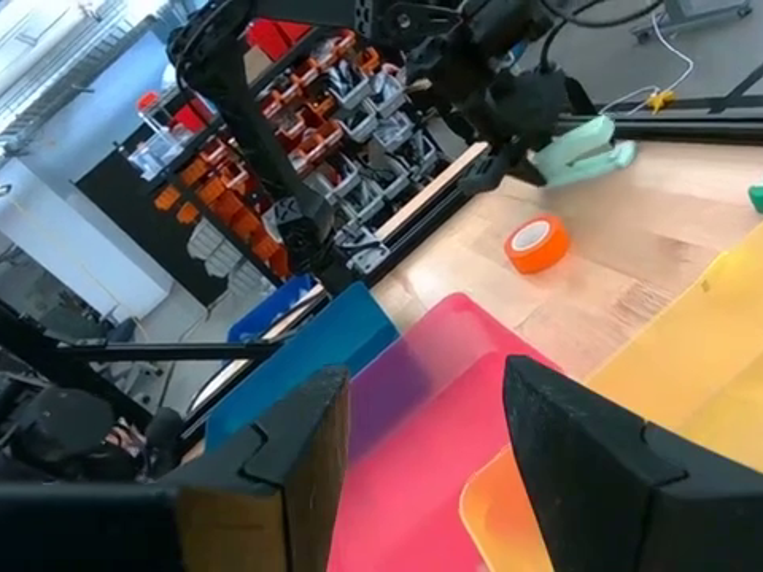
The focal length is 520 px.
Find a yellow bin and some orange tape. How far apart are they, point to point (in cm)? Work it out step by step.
Yellow bin: pixel (735, 371), depth: about 30.2 cm
Orange tape: pixel (538, 243), depth: about 50.6 cm
Gap across the image: about 10.8 cm
Depth gap = 50.6 - 30.2 = 20.4 cm
Distance = sqrt(gap across the image^2 + depth gap^2) = sqrt(10.8^2 + 20.4^2) = 23.1 cm
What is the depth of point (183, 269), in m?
4.08
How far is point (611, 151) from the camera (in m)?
0.56
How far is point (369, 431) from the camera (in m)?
0.47
